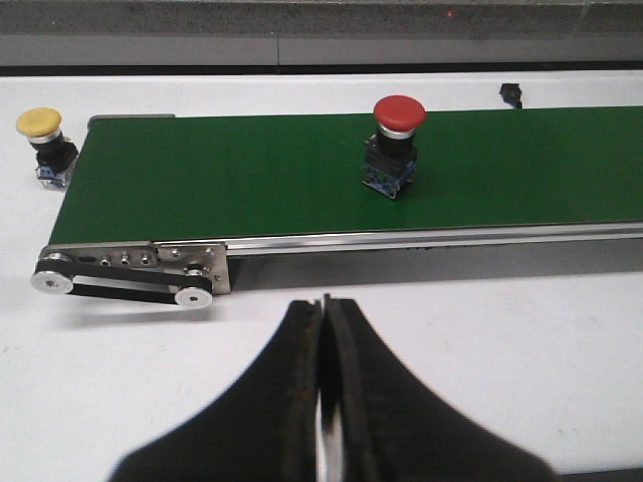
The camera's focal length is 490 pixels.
1. If the arm must approach the red button at pixel (398, 112) from the side without crossing over the yellow button at pixel (41, 121) in the image, should it come from the right or left?
Right
2. Which direction should a lid resting on the yellow button at pixel (41, 121) be shifted in the image to cover the red button at pixel (398, 112) instead, left or right?
Right
